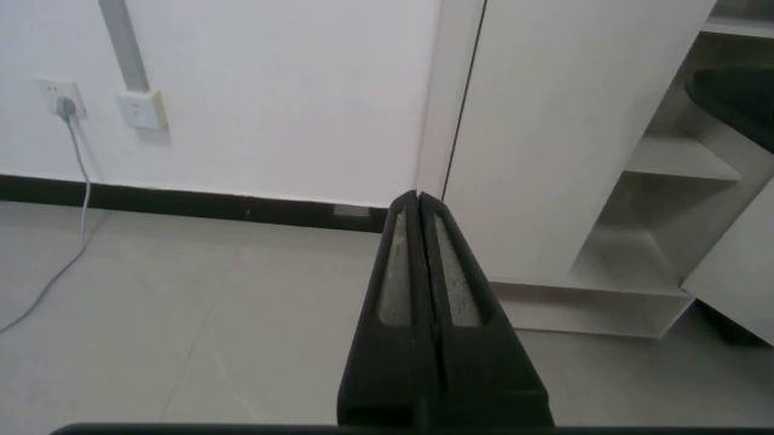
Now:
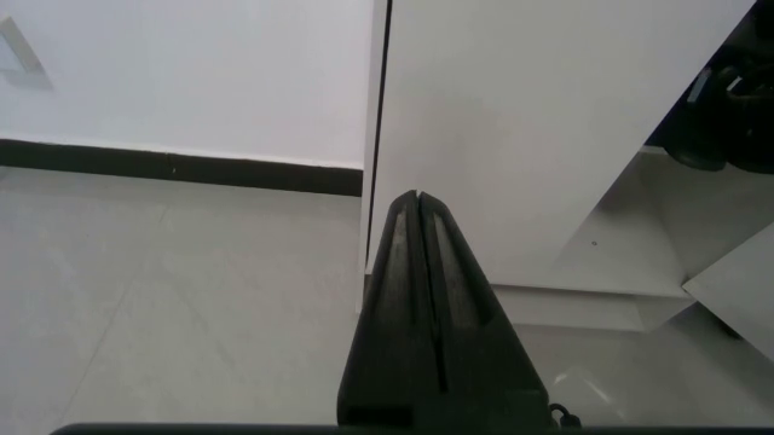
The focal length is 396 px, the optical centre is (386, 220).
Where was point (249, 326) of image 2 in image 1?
[323, 333]
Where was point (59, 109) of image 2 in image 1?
[169, 160]
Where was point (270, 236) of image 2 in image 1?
[332, 263]
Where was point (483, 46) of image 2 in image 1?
[530, 94]
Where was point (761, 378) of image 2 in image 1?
[757, 375]
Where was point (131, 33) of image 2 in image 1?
[244, 101]
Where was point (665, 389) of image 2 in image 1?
[678, 383]
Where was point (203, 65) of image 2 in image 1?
[294, 125]
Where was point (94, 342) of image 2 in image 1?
[193, 345]
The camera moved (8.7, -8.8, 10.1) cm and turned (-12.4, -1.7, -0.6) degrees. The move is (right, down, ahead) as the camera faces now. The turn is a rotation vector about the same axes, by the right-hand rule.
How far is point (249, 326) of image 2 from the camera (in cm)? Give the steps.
In image 1: (323, 333)
Lens distortion: small
Corrected for the turn = (323, 333) rotated by (12.4, 1.7, 0.6) degrees = (336, 244)
Parallax in x = 336 - 249 = 87 px
Pixels from centre = 336 - 386 = -50 px
Depth = (focal length * move right - pixels from centre * move ahead) / parallax = (396 * 8.7 - (-50) * 10.1) / 87 = (3445.2 - (-505)) / 87 = 3950.2 / 87 = 45.4 cm
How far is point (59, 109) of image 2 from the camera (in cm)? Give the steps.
In image 1: (169, 160)
Lens distortion: small
Corrected for the turn = (169, 160) rotated by (12.4, 1.7, 0.6) degrees = (173, 67)
Parallax in x = 173 - 59 = 114 px
Pixels from centre = 173 - 386 = -213 px
Depth = (focal length * move right - pixels from centre * move ahead) / parallax = (396 * 8.7 - (-213) * 10.1) / 114 = (3445.2 - (-2151.3)) / 114 = 5596.5 / 114 = 49.1 cm
